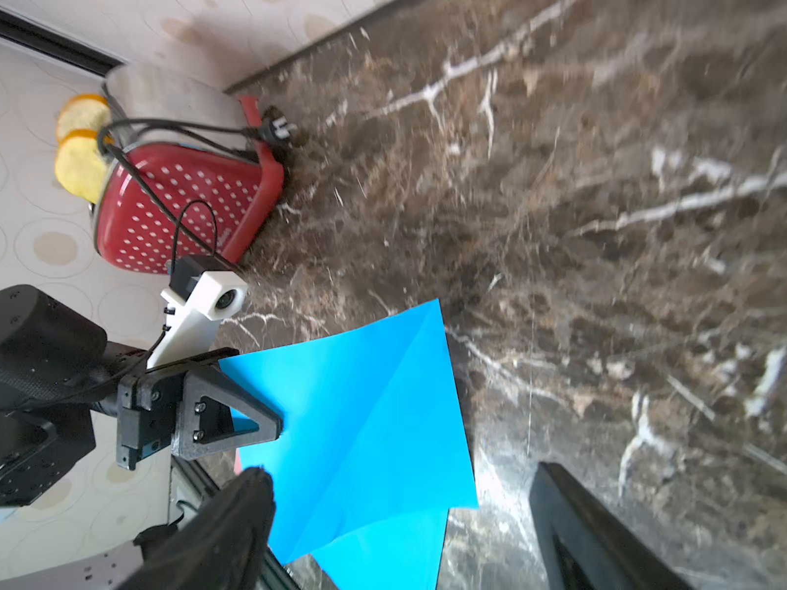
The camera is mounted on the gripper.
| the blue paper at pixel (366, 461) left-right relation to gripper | left |
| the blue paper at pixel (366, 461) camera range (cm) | 24 |
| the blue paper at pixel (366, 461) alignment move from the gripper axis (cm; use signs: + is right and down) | [-3, 12] |
